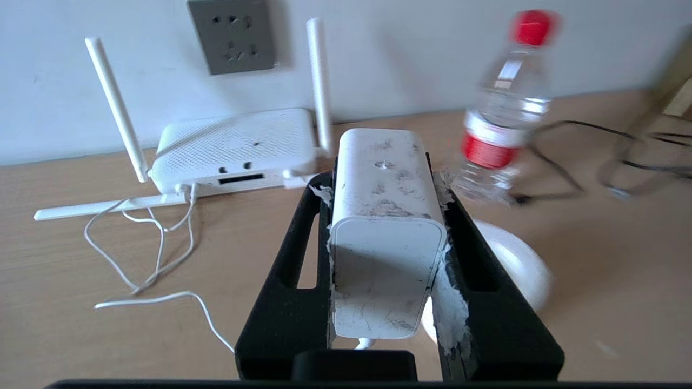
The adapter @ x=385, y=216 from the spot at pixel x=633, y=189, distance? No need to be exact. 52 cm.
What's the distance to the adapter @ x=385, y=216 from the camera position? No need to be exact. 8 cm.
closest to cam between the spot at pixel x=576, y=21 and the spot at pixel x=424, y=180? The spot at pixel x=424, y=180.
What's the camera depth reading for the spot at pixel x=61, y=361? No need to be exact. 35 cm.
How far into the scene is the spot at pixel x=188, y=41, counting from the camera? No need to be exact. 45 cm.
